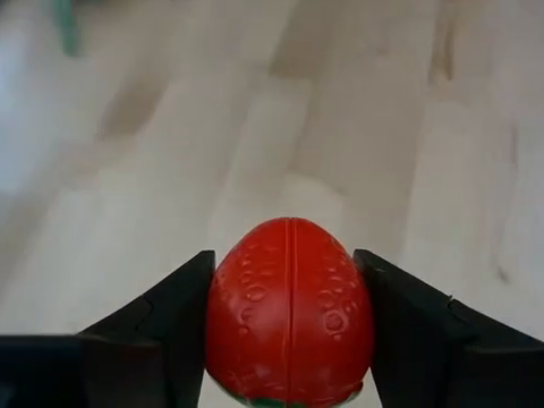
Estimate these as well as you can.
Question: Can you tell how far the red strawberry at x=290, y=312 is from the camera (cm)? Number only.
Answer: 7.5

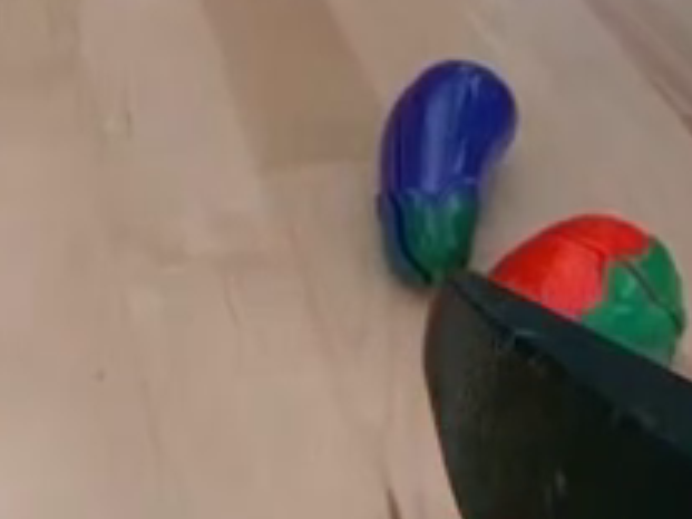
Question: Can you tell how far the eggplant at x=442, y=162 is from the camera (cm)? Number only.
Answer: 31.4

